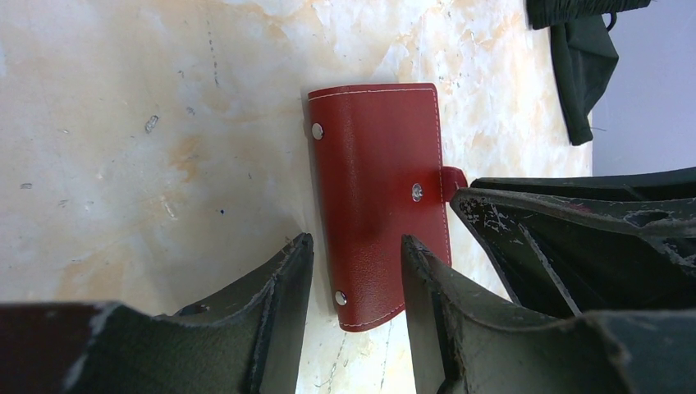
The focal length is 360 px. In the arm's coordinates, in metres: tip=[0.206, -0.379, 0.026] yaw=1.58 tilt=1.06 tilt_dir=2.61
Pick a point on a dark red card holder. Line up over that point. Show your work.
Dark red card holder: at (385, 192)
Going straight down, the gripper lands at: (351, 242)
Offset right in the image ≈ 0.017 m
Offset up in the image ≈ 0.021 m
Image right, in the arm's axes = (cos(yaw), sin(yaw)) = (cos(1.58), sin(1.58)) = (-0.009, 1.000)
Image up, in the arm's axes = (-sin(yaw), cos(yaw)) = (-1.000, -0.009)
Move = offset right * image right + offset up * image up = 0.017 * (-0.009, 1.000) + 0.021 * (-1.000, -0.009) = (-0.021, 0.017) m
New position = tip + move = (0.206, -0.379) + (-0.021, 0.017) = (0.185, -0.362) m
Length of the move = sqrt((-0.021)^2 + 0.017^2) = 0.027 m
Lined up already (within 0.02 m)? 0.027 >= 0.02, so no
